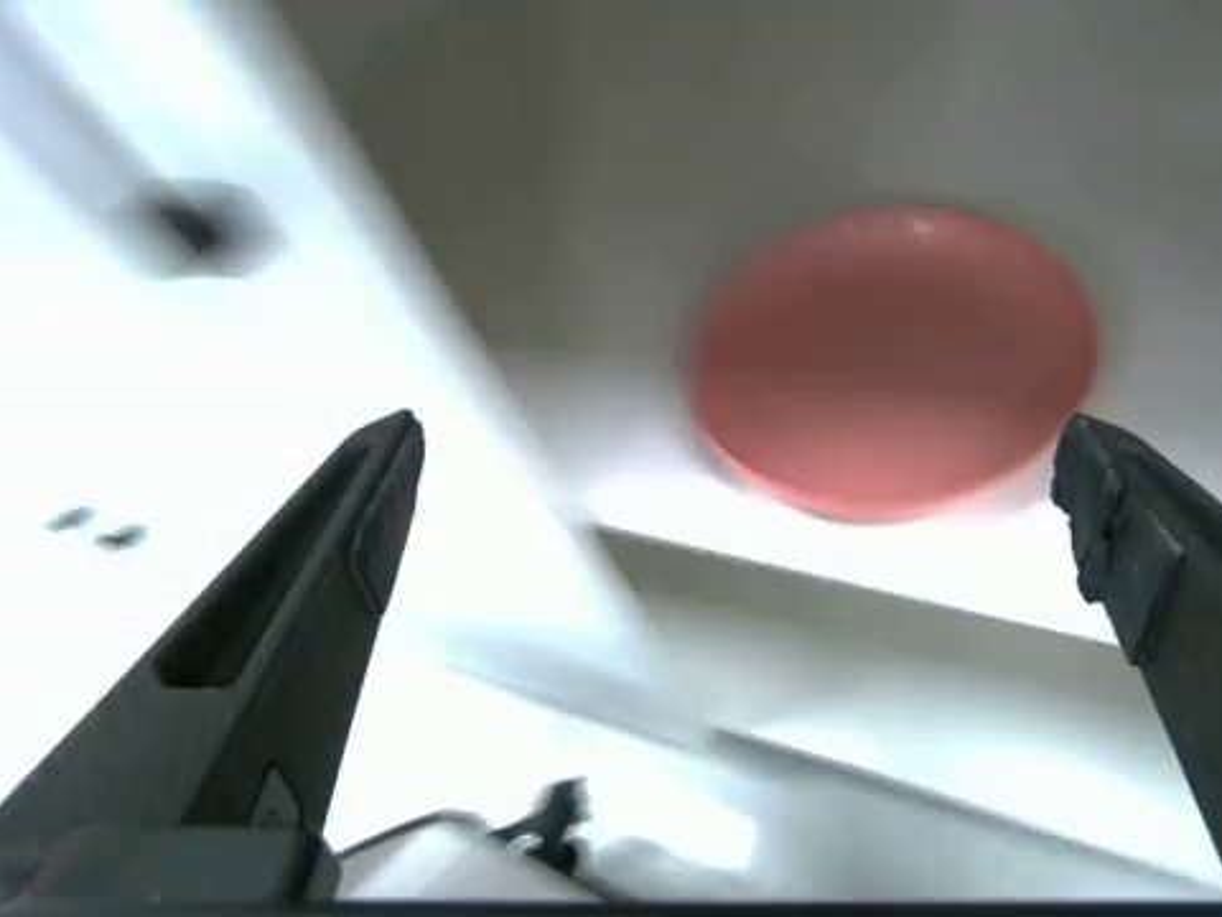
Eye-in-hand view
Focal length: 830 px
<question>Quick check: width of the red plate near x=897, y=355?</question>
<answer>161 mm</answer>
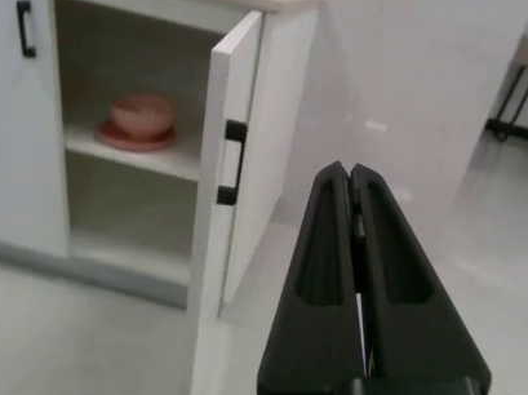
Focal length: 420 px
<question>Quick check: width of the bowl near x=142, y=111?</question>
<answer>139 mm</answer>
